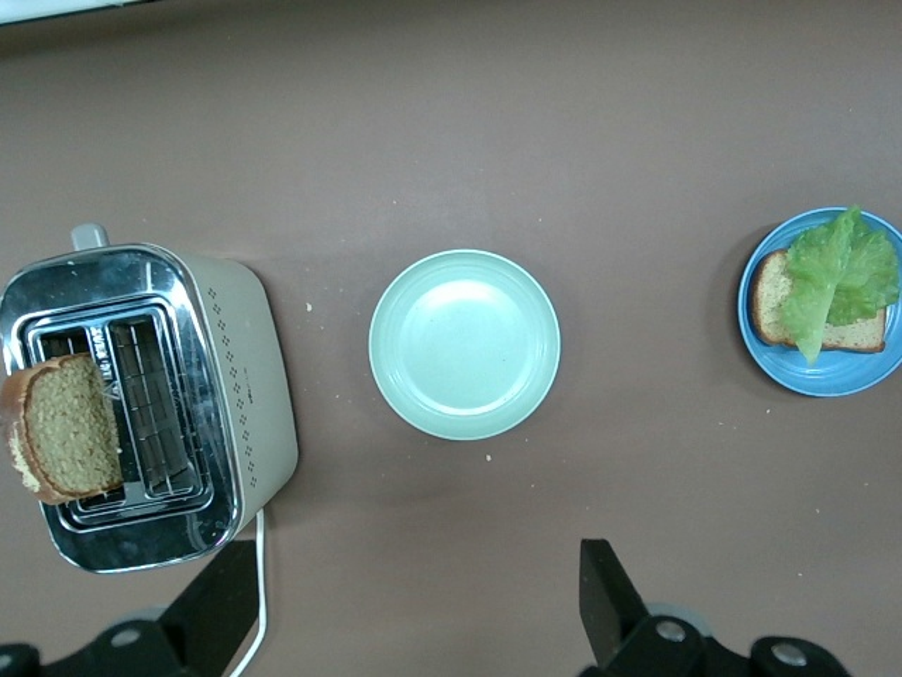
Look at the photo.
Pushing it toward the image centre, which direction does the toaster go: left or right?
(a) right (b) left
(a)

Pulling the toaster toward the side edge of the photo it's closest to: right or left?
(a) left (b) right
(a)

